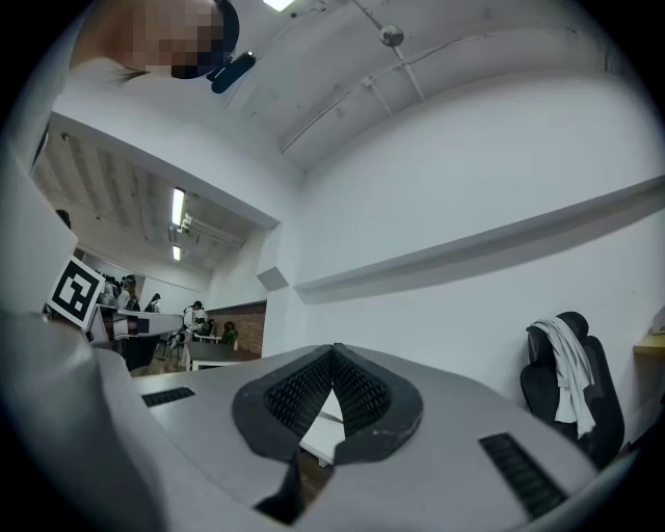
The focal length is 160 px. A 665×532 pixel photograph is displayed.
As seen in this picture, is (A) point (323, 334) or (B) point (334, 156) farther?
(B) point (334, 156)

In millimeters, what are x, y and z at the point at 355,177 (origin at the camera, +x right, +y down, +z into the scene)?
(194, -765, 1241)

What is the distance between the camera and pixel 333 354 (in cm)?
10.2

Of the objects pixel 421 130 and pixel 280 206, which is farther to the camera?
pixel 280 206

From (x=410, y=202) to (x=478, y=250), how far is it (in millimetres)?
464

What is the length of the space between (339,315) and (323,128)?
6.478ft

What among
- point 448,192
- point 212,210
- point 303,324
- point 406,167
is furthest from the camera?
point 212,210

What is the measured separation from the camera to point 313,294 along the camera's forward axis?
1.37 metres

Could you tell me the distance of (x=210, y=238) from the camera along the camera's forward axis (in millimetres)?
3246

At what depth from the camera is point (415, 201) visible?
81.3cm

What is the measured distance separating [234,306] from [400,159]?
309.0 cm

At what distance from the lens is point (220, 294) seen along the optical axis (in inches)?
131.48

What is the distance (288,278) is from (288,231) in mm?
480

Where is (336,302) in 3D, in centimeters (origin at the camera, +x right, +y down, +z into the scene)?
(2.1, 28.4, 117.4)

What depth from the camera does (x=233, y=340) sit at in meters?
1.96

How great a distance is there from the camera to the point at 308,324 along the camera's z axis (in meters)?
1.30

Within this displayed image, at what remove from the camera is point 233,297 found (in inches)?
101.39

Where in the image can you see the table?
(324, 435)
